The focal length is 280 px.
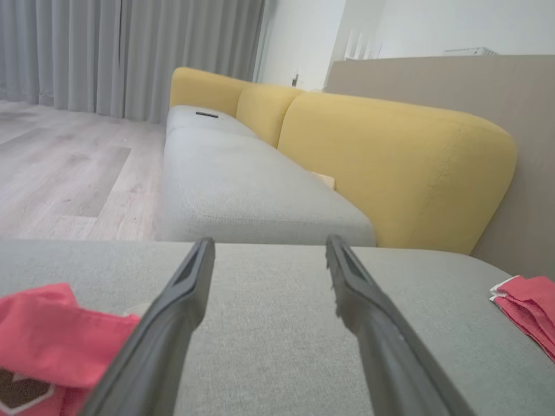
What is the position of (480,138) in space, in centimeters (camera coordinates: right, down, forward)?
(51.5, -17.6, 72.8)

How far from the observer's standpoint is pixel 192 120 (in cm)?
171.6

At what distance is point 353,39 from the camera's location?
1.817 metres

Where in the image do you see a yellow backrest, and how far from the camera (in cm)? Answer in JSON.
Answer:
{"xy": [390, 161], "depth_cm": 86.2}

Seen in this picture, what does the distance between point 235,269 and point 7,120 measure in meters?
2.850

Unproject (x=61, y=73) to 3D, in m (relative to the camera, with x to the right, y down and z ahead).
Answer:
(-2.302, -1.440, 2.916)

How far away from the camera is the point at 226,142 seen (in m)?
1.224

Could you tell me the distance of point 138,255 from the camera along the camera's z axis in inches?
14.33

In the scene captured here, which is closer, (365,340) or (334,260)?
(365,340)

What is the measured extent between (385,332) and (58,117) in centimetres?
342.2

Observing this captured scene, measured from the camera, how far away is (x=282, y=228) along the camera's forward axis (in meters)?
0.689

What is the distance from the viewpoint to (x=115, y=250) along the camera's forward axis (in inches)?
14.50

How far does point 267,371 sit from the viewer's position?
0.238 m

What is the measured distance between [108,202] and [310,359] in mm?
1294

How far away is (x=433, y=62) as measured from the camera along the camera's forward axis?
44.76 inches

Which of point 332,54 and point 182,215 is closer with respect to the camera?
point 182,215

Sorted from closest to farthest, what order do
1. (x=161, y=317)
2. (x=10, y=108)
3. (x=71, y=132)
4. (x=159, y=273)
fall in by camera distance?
1. (x=161, y=317)
2. (x=159, y=273)
3. (x=71, y=132)
4. (x=10, y=108)

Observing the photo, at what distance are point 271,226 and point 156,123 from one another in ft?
10.506
